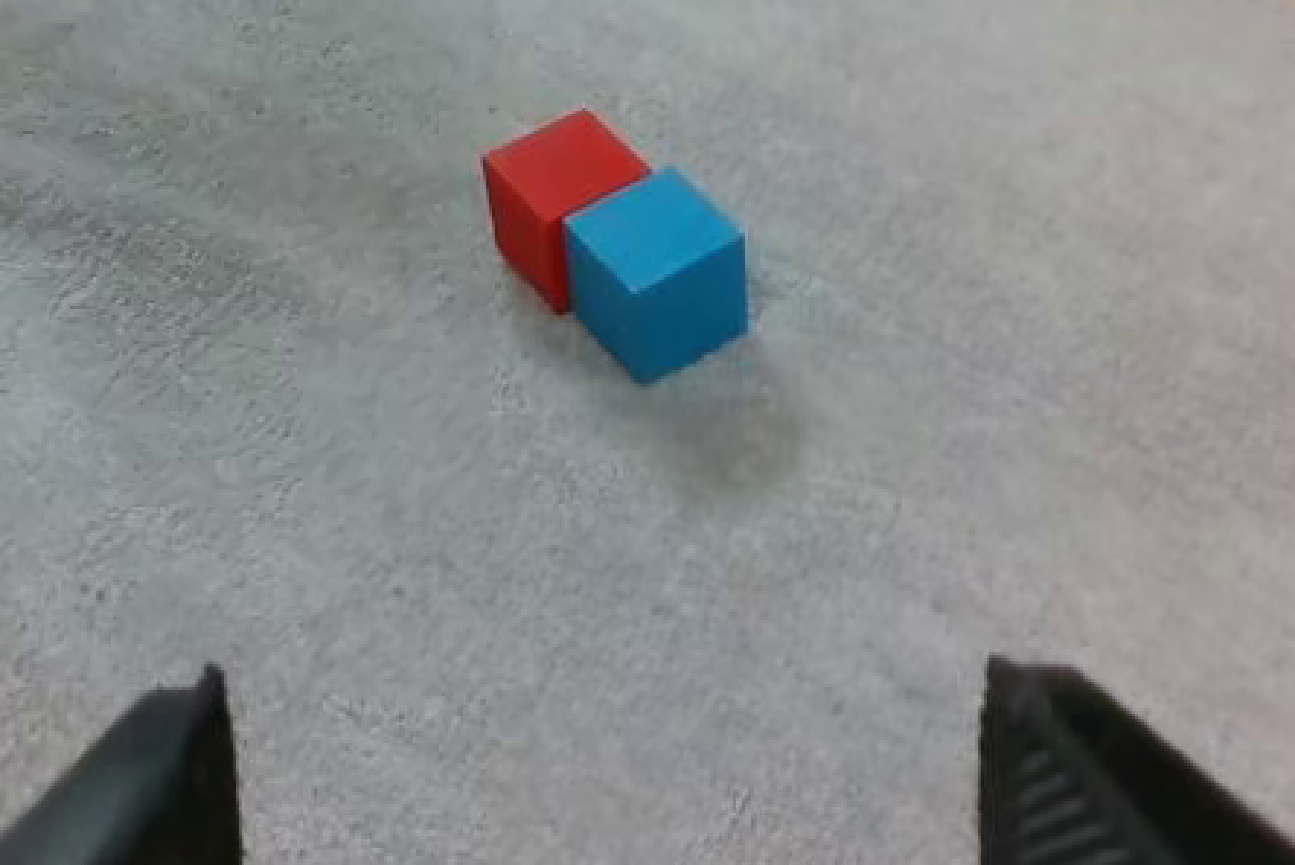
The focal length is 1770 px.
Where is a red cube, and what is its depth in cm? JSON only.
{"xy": [554, 202], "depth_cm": 52.6}
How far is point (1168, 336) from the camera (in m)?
0.513
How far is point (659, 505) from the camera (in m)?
0.494
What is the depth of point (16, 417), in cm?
54.7
